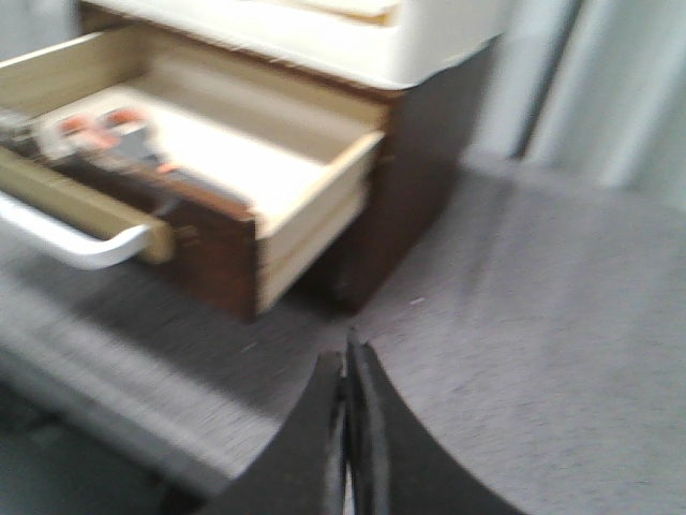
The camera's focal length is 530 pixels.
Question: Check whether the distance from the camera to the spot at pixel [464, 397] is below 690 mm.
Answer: yes

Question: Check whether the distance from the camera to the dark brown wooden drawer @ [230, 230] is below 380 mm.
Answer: yes

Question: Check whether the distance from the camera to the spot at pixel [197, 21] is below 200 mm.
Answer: no

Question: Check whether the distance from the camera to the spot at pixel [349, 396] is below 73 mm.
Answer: no

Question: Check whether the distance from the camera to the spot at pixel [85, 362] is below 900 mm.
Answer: yes

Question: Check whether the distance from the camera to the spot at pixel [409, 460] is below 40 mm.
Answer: no

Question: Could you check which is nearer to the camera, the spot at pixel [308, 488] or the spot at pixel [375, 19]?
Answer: The spot at pixel [308, 488] is nearer.

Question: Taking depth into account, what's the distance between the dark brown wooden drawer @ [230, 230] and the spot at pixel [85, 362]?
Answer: roughly 223 mm

